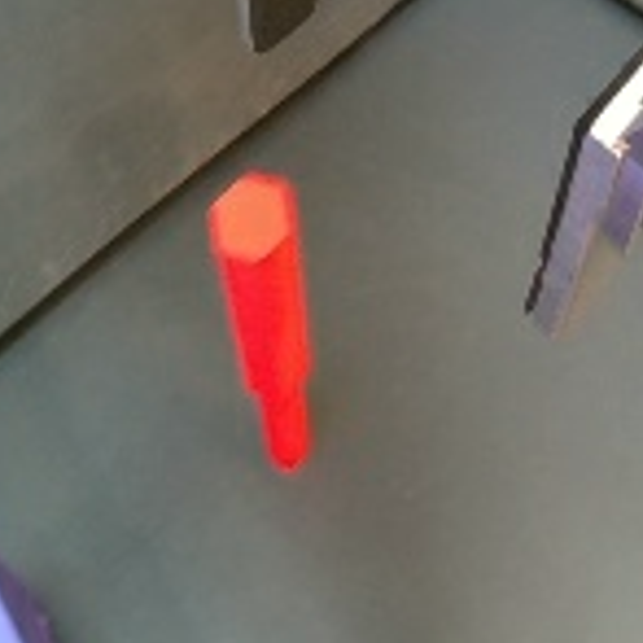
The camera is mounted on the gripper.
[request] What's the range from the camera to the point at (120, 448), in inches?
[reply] 10.5in.
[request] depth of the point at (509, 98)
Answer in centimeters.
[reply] Roughly 33.6cm.
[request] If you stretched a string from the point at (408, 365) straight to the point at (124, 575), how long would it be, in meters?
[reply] About 0.120m, straight-line.
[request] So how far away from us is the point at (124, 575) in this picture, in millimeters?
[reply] Depth: 246mm.
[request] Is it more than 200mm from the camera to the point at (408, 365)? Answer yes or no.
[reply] Yes
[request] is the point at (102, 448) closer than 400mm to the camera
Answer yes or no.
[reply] Yes
